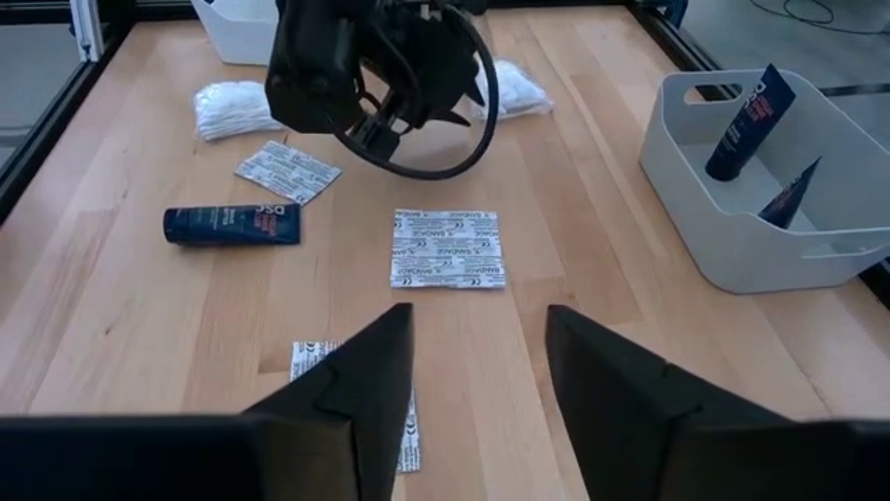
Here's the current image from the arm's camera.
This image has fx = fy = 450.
Q1. Suppose the picture is shown in a mirror. Does the silvery bandage packet at (282, 169) then appear on the right?
A1. Yes.

Q2. If a spotlight crossed the photo starting at the left edge, would it light the silvery bandage packet at (282, 169) after or before lighting the centre?
A2. Before.

